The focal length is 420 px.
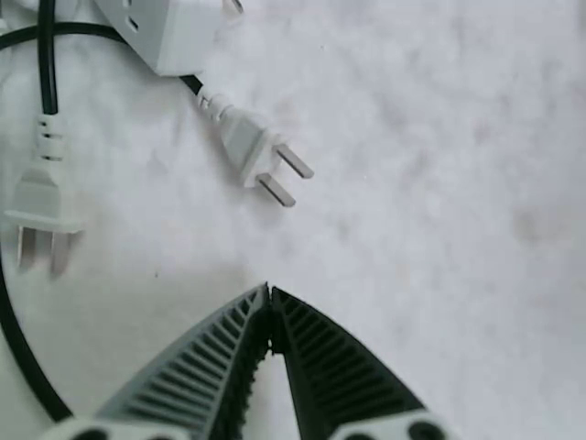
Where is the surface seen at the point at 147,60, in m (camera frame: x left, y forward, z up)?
(0.043, 0.131, 0.048)

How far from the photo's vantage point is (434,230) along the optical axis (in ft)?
0.45

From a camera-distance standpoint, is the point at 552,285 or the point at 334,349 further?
the point at 552,285

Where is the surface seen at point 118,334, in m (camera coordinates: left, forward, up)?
(0.054, 0.137, -0.039)

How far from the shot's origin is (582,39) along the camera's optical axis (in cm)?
14.1

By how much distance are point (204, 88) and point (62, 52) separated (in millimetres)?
54

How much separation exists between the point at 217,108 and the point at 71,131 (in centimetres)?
5.1

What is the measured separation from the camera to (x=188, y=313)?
0.14 metres

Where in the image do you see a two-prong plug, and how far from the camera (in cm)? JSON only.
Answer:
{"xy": [257, 160], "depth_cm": 12.5}

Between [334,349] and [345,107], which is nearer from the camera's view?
[334,349]

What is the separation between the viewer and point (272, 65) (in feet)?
0.47

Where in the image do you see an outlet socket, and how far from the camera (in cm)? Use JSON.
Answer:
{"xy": [175, 31], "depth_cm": 12.4}

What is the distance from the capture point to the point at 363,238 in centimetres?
13.7

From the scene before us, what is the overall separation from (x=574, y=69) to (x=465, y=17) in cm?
4.1

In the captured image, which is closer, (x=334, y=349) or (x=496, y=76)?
(x=334, y=349)

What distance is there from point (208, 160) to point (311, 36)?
5.6cm

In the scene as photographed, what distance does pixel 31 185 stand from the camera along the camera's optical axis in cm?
13.4

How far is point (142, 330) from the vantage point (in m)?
0.14

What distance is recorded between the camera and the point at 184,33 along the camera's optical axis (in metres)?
0.13
